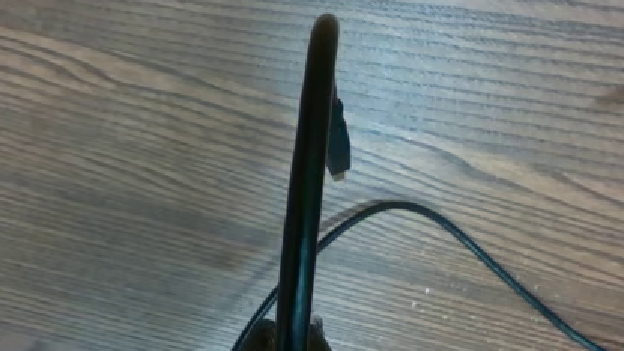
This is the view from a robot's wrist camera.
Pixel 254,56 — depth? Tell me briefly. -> The depth of pixel 254,56 is 25.3 centimetres.
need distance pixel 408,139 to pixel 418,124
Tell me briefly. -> A straight line from pixel 408,139 to pixel 418,124 would be 1.0 centimetres long.
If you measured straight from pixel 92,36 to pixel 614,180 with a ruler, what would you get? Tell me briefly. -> Measured point to point, pixel 92,36 and pixel 614,180 are 29.7 centimetres apart.
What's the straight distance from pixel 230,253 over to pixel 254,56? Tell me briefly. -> As the crow flies, pixel 230,253 to pixel 254,56 is 10.7 centimetres.
